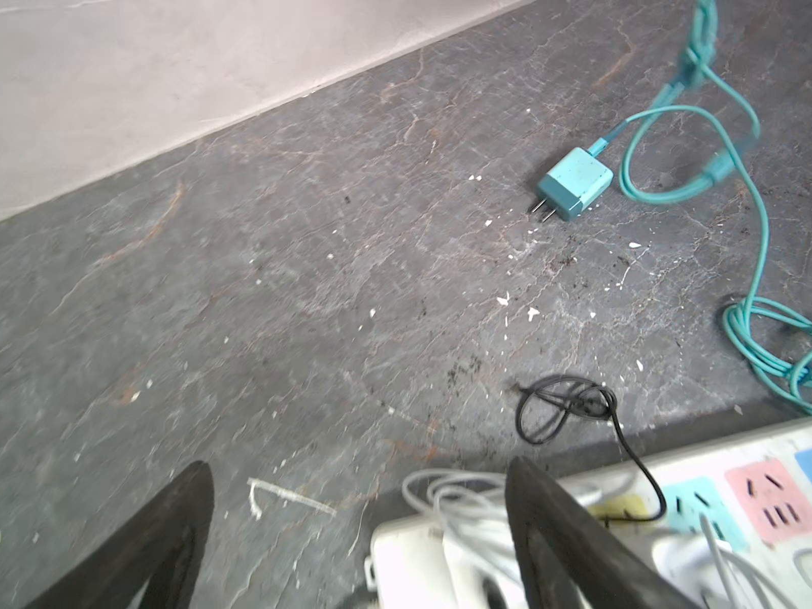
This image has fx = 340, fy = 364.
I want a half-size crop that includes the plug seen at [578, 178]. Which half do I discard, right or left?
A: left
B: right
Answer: A: left
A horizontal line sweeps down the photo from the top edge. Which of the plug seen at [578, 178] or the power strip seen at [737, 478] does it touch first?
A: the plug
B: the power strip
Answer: A: the plug
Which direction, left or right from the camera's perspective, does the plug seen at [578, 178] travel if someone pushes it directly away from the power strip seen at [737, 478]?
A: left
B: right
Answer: A: left
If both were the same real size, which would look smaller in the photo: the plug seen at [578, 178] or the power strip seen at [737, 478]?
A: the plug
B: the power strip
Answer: A: the plug
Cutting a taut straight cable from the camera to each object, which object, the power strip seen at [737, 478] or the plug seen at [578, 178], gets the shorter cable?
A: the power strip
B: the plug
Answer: A: the power strip
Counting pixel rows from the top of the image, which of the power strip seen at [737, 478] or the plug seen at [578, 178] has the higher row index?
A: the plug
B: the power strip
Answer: B: the power strip
